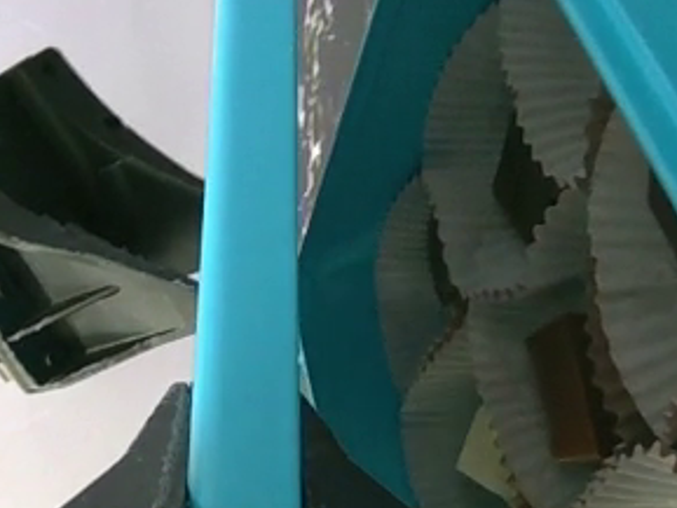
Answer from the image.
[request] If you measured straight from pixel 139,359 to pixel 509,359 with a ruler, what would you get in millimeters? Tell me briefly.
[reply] Around 658 millimeters, point to point.
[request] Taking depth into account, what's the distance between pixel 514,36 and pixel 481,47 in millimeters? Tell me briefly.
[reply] Around 22 millimeters.
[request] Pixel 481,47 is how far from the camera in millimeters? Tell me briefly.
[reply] 255 millimeters.
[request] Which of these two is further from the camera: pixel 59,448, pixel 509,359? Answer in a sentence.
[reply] Pixel 59,448 is the more distant one.
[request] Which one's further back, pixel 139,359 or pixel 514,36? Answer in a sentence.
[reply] It's pixel 139,359.
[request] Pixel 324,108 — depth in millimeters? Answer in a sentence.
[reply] It's roughly 487 millimeters from the lens.
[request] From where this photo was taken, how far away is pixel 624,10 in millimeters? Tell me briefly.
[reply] 154 millimeters from the camera.
